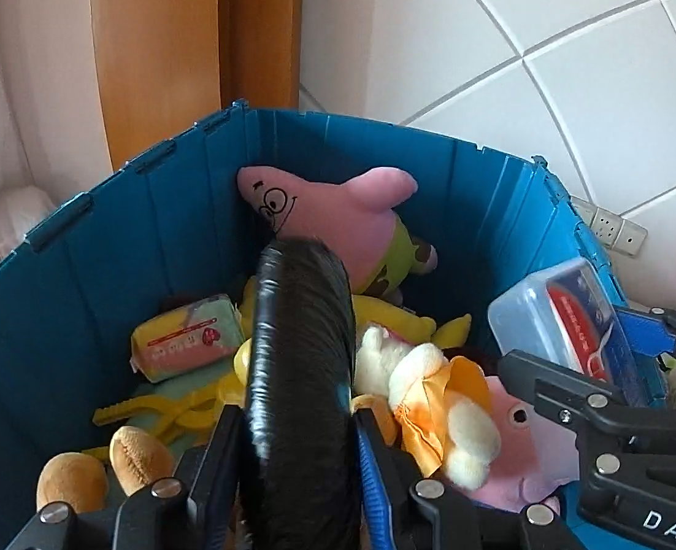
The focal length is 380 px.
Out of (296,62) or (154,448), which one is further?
(296,62)

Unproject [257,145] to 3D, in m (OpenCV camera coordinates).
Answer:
(-0.104, -0.178, 0.481)

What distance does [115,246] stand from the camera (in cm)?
25.7

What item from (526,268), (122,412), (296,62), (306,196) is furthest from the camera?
(296,62)

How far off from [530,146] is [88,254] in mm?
786

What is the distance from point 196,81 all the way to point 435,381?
66.2 centimetres

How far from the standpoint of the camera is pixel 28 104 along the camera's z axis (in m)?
0.81

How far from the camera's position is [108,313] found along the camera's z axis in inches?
10.10

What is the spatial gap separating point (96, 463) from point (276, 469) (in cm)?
10.1

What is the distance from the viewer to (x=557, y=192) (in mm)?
328

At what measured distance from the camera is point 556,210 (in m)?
0.32

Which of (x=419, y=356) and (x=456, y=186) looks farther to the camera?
(x=456, y=186)

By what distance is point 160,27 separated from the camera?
1.739 ft

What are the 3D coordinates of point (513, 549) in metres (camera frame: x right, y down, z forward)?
(0.041, 0.057, 0.059)

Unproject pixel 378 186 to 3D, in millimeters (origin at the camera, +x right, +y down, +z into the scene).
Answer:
(46, -97, 405)

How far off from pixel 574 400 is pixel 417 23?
0.73 metres

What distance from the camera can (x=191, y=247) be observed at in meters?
0.37

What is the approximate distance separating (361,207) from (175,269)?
20.8cm

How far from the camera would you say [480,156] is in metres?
0.44

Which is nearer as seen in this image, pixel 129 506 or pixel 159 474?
pixel 129 506

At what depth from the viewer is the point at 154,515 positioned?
0.06 m

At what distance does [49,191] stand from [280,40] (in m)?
1.00

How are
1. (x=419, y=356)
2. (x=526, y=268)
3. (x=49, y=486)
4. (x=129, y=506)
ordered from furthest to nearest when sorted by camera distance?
(x=526, y=268)
(x=419, y=356)
(x=49, y=486)
(x=129, y=506)
